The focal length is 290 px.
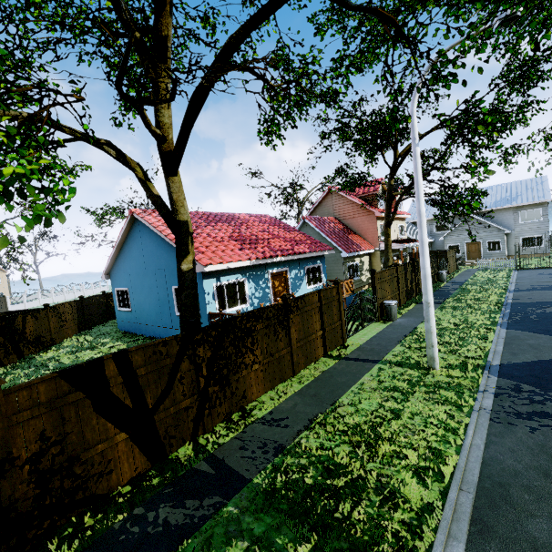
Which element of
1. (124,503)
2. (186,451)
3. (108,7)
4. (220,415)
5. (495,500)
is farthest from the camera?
(108,7)

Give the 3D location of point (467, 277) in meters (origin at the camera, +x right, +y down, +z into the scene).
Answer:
(16.87, 0.10, 25.77)

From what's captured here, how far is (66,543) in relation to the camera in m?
4.25

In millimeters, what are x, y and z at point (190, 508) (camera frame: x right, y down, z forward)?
(-1385, 3780, 4756)

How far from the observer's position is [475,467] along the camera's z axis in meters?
5.14

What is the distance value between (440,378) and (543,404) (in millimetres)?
2169

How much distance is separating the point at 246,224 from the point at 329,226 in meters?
8.94

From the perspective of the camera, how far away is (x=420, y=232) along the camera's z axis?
8526mm

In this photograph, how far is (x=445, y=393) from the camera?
7451 mm

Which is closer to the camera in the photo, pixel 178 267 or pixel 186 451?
pixel 186 451

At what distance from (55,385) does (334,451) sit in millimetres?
5098

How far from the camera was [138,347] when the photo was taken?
5.59 metres

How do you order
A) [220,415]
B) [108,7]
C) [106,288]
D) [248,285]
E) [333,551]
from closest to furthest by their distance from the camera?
[333,551] < [220,415] < [108,7] < [248,285] < [106,288]

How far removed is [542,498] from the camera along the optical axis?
14.4ft

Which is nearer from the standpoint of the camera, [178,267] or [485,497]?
[485,497]

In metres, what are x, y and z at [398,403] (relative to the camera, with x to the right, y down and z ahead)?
(3.01, 3.14, 7.21)

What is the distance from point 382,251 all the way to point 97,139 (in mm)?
23719

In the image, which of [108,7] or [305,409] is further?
[108,7]

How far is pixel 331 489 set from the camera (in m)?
4.81

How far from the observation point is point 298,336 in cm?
952

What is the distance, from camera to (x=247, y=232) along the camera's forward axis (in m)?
16.9

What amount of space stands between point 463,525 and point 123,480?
556 cm

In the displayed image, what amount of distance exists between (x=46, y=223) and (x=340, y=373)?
27.3ft
